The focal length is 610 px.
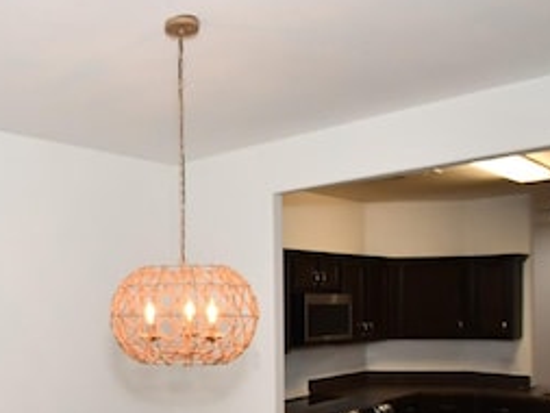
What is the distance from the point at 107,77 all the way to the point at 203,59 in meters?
0.45

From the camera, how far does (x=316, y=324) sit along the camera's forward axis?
18.1 feet

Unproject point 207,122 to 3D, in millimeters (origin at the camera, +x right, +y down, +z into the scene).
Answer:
(-417, -476, 3657)

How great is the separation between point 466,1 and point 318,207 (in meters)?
3.93

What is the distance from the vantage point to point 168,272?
2.30 metres

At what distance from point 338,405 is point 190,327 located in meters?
3.29

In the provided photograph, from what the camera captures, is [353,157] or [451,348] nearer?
[353,157]

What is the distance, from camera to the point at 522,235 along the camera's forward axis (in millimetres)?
6924

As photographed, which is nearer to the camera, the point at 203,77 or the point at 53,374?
the point at 203,77

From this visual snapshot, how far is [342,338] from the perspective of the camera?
5859 mm

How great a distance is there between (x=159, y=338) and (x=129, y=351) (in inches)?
7.3

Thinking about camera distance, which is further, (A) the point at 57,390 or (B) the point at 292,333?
(B) the point at 292,333

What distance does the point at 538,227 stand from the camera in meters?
7.48

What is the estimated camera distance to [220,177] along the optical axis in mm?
4467

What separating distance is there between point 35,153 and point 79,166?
354mm

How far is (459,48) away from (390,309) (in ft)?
14.0

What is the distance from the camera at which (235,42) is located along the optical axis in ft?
8.47

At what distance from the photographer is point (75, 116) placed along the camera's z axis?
10.9 feet

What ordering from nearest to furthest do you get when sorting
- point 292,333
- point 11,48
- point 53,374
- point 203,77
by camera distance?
point 11,48, point 203,77, point 53,374, point 292,333

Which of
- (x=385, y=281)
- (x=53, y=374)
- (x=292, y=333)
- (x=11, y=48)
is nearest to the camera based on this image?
(x=11, y=48)

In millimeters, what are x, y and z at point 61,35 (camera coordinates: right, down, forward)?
(-827, -661, 2333)

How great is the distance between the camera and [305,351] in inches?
235

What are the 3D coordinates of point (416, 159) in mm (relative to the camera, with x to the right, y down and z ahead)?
(700, -223, 3672)
